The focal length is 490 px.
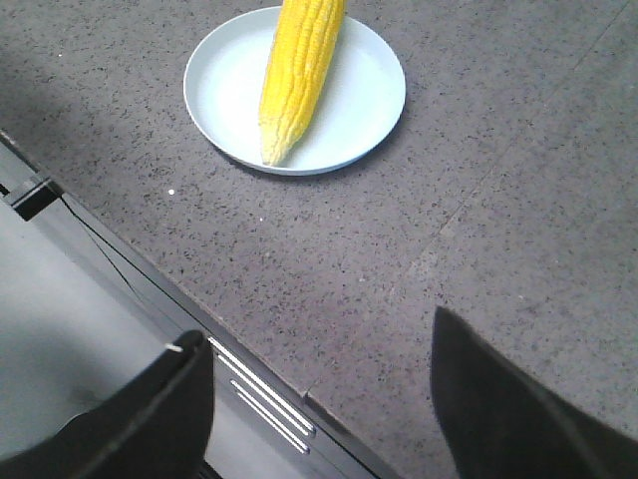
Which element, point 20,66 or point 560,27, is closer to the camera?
point 20,66

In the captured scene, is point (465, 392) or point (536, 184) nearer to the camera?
point (465, 392)

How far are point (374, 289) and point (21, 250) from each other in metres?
1.20

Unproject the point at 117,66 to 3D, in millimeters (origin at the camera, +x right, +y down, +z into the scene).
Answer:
(-174, -142, 434)

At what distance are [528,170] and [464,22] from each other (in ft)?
0.58

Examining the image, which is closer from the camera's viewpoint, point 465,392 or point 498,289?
point 465,392

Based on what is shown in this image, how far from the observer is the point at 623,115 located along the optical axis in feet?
1.43

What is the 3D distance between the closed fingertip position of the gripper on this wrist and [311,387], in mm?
207

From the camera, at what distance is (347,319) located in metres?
0.33

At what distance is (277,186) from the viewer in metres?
0.38

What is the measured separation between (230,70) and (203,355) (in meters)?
0.37

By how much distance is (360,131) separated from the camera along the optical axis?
403mm

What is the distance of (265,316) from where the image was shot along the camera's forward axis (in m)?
0.33

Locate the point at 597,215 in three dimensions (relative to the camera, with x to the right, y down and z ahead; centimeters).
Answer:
(21.8, -1.0, 38.3)

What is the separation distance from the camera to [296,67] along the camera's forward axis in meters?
0.38

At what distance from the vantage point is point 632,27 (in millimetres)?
492

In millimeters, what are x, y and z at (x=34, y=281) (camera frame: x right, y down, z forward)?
(-693, 133, 1220)

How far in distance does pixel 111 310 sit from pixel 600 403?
110.8 centimetres

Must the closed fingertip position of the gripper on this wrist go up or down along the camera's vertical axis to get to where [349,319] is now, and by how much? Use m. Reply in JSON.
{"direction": "down", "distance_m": 0.031}

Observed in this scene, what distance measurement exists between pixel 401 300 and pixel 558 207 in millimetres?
152

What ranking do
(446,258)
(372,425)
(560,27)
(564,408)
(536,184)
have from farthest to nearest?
(560,27), (536,184), (446,258), (372,425), (564,408)

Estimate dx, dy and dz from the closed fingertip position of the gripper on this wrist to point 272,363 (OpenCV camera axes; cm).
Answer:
(-3.1, 5.6, 20.1)

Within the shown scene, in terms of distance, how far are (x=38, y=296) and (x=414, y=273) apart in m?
1.14

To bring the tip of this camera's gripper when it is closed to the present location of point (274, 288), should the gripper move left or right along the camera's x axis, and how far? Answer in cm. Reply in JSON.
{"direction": "left", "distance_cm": 3.2}

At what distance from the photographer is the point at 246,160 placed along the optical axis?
36.8cm

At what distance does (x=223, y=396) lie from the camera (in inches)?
44.00

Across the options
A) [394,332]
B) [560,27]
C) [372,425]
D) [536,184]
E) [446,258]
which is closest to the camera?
[372,425]
